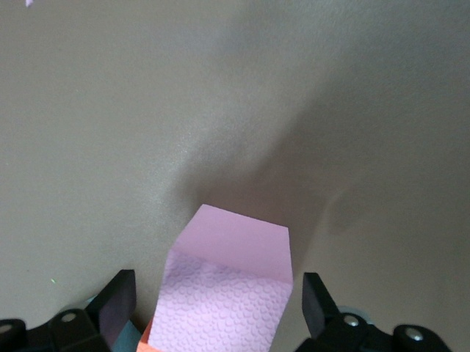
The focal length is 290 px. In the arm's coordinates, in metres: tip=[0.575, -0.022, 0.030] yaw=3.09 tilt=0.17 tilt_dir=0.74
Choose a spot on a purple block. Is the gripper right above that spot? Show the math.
Purple block: pixel (225, 290)
Spot straight below the gripper: (219, 286)
Gap right in the picture ≈ 0.009 m
Gap up in the picture ≈ 0.016 m
Picture right, in the arm's axes = (cos(yaw), sin(yaw)) = (cos(3.09), sin(3.09)) = (-0.999, 0.052)
Picture up, in the arm's axes = (-sin(yaw), cos(yaw)) = (-0.052, -0.999)
Move = gap right * picture right + gap up * picture up = 0.009 * (-0.999, 0.052) + 0.016 * (-0.052, -0.999) = (-0.010, -0.016) m
Goal = tip + move = (0.575, -0.022) + (-0.010, -0.016) = (0.565, -0.038) m
Length of the move = sqrt((-0.010)^2 + (-0.016)^2) = 0.019 m
Lined up (within 0.02 m)? 0.019 < 0.02, so yes
